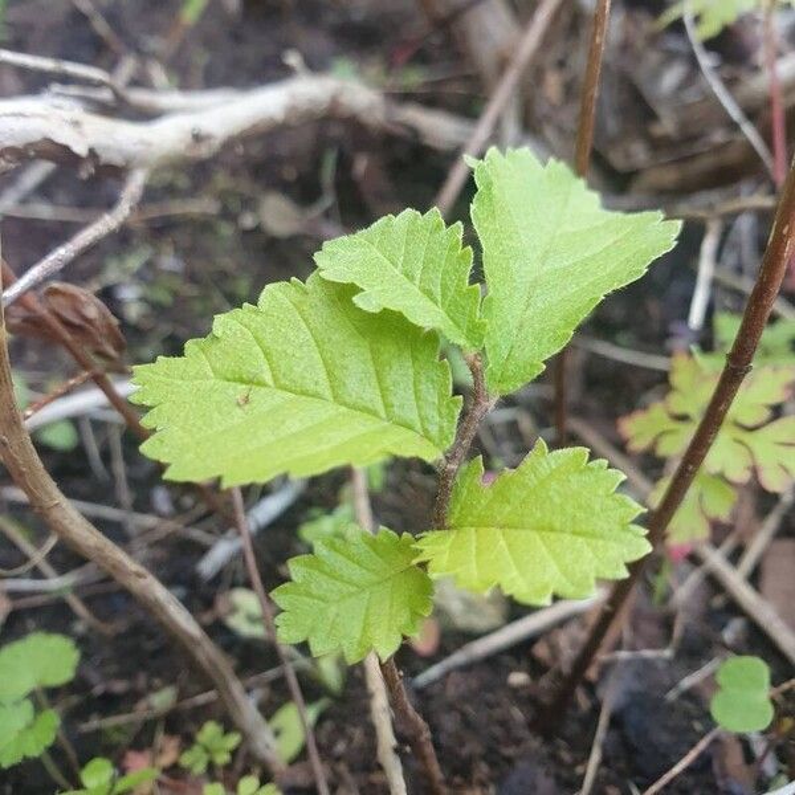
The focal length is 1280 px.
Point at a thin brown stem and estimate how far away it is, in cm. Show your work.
Position in the image: (461, 440)
Edges: (435, 529), (480, 355)
Apparent size = sqrt((480 - 435)^2 + (529 - 355)^2) = 180 px
Physical size ≈ 3.8 cm
Depth = focal length * physical size / apparent size = 1280 * 3.8 / 180 = 27.0 cm
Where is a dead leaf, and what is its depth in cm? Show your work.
Position in the image: (73, 319)
Edges: (9, 306), (123, 337)
Apparent size = sqrt((123 - 9)^2 + (337 - 306)^2) = 118 px
Physical size ≈ 2.9 cm
Depth = focal length * physical size / apparent size = 1280 * 2.9 / 118 = 31.5 cm
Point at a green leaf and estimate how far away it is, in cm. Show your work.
Position in the image: (298, 391)
Edges: (137, 402), (449, 375)
Apparent size = sqrt((449 - 137)^2 + (402 - 375)^2) = 313 px
Physical size ≈ 6.6 cm
Depth = focal length * physical size / apparent size = 1280 * 6.6 / 313 = 27.0 cm
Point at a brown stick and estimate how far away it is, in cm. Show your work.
Position in the image: (278, 645)
Edges: (231, 492), (326, 794)
Apparent size = sqrt((326 - 231)^2 + (794 - 492)^2) = 317 px
Physical size ≈ 8.4 cm
Depth = focal length * physical size / apparent size = 1280 * 8.4 / 317 = 33.9 cm
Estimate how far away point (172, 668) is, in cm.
37.6
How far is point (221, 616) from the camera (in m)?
0.390
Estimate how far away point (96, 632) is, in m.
0.386
